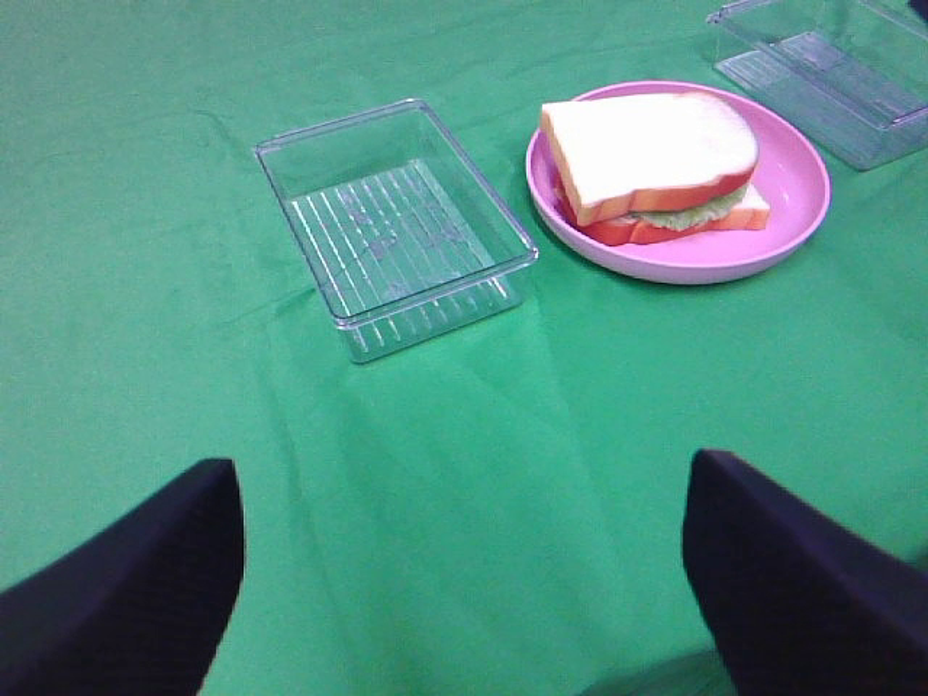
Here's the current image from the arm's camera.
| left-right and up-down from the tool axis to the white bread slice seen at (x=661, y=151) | 142 mm to the right and 4 mm up |
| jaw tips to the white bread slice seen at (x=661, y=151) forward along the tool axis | 392 mm |
